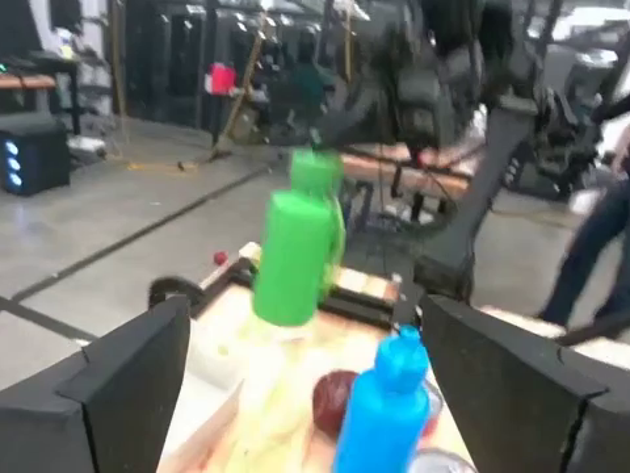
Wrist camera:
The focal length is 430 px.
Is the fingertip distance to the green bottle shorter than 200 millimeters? nope
